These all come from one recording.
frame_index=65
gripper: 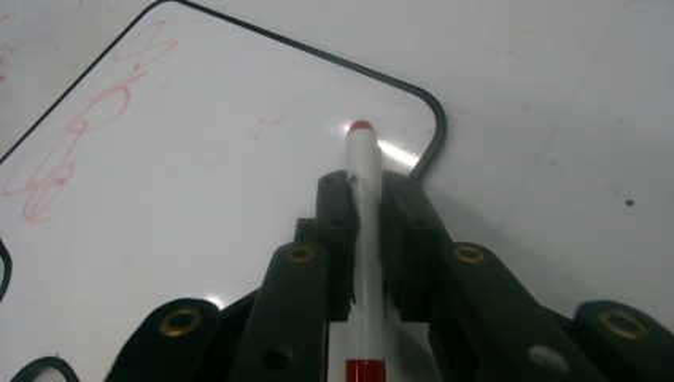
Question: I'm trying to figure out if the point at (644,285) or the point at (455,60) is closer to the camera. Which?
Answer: point at (644,285)

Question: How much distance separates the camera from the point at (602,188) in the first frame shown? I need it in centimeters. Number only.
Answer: 10

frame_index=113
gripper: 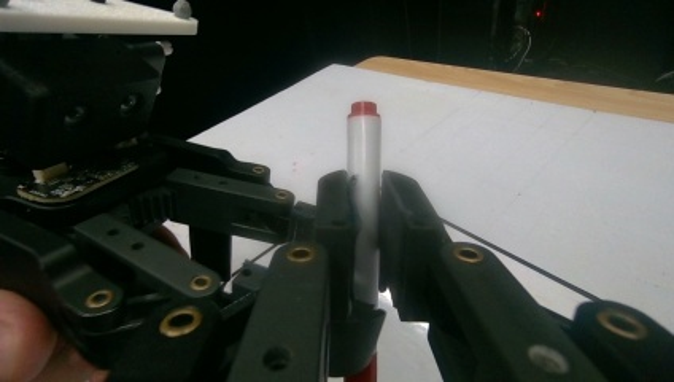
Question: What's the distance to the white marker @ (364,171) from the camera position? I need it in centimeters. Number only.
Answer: 10

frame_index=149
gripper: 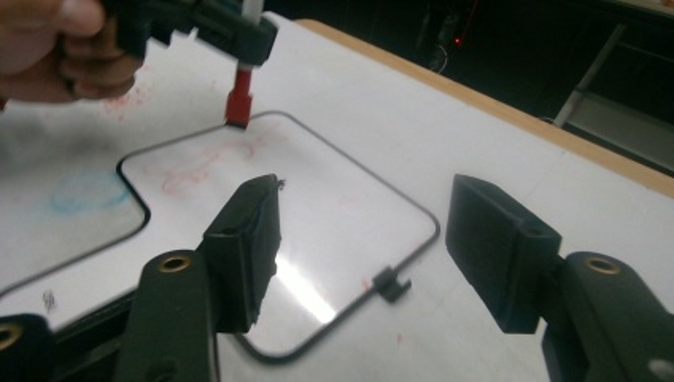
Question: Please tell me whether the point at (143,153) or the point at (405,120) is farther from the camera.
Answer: point at (405,120)

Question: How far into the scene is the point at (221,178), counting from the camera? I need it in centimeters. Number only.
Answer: 26

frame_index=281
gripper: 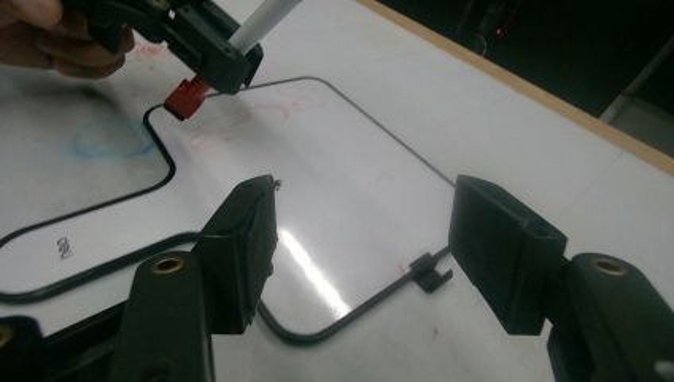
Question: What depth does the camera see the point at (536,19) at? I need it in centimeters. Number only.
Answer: 159

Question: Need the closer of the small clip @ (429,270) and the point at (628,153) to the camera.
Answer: small clip @ (429,270)

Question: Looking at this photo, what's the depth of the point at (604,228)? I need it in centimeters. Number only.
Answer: 25

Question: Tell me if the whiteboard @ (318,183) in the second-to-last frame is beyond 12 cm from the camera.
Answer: yes

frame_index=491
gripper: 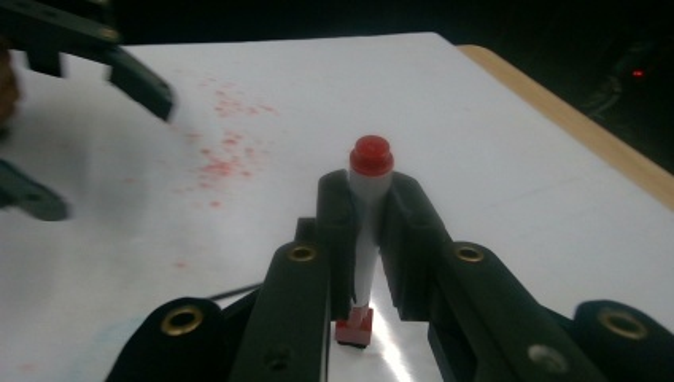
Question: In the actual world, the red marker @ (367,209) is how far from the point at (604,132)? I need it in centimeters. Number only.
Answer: 43

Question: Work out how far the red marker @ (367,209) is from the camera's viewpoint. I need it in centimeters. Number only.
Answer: 9

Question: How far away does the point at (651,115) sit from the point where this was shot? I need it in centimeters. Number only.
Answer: 144

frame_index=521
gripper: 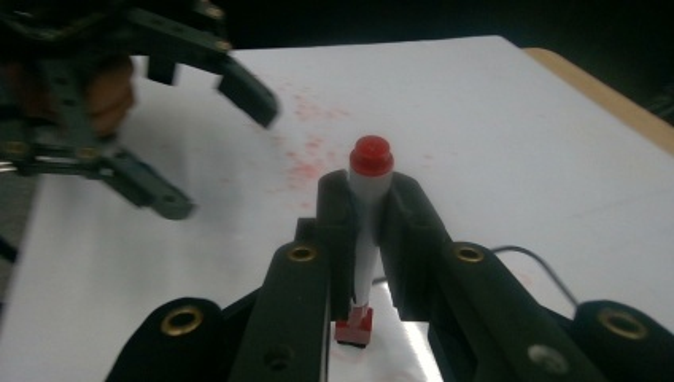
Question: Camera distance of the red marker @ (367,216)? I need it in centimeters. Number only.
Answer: 9

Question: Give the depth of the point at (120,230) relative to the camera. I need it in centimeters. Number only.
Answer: 20

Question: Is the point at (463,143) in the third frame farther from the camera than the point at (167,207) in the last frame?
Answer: yes

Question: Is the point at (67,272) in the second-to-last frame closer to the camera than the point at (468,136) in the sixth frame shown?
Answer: yes

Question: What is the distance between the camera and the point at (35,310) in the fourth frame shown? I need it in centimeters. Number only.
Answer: 14

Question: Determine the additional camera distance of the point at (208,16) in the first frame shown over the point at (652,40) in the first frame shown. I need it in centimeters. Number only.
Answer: 7

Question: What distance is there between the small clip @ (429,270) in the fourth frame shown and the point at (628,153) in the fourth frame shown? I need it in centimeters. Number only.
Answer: 29

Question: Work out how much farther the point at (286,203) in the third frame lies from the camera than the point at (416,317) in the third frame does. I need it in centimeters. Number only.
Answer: 5

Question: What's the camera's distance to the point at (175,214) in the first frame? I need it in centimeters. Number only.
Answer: 14

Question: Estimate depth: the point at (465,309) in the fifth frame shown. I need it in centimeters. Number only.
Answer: 6

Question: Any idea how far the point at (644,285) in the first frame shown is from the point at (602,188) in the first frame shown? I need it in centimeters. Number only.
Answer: 3

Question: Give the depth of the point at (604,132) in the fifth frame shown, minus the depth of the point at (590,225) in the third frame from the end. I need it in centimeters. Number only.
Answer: 15

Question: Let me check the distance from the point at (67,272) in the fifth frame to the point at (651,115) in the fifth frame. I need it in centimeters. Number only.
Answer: 196

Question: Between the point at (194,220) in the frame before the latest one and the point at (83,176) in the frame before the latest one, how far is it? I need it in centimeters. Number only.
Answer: 8

